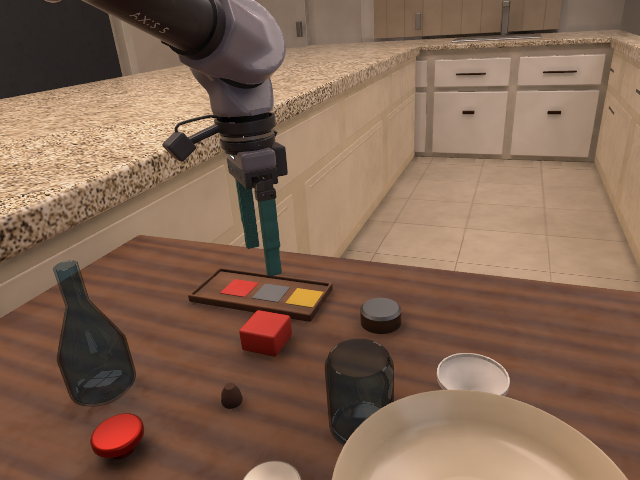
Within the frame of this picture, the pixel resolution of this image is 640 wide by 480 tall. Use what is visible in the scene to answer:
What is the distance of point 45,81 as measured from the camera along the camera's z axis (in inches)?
139.94

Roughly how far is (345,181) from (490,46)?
2062 millimetres

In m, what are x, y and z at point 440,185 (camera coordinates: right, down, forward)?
(0.924, -0.418, 3.702)

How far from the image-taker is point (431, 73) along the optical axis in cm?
411.5

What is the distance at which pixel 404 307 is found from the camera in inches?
29.36

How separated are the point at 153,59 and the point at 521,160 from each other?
350.7cm

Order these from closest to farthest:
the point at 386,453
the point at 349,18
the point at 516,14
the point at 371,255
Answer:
the point at 386,453, the point at 371,255, the point at 516,14, the point at 349,18

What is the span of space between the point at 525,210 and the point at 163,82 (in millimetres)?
2360

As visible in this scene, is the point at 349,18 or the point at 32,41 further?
the point at 349,18

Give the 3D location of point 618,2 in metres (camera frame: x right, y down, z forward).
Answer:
(2.581, -2.054, 4.175)

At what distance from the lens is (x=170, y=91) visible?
2287mm

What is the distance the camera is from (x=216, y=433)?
1.776 feet

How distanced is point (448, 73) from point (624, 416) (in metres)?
3.92

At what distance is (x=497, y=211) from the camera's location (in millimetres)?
3166

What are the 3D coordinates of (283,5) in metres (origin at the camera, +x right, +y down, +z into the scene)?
(-0.388, -2.496, 5.138)

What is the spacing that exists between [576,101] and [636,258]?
1849mm

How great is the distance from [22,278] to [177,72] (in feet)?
8.59

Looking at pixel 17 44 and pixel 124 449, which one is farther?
pixel 17 44

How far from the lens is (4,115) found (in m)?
1.93

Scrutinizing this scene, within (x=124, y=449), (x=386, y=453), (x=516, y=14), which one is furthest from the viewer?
(x=516, y=14)

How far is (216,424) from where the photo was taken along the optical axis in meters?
0.55

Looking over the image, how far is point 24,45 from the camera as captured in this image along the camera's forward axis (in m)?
3.38
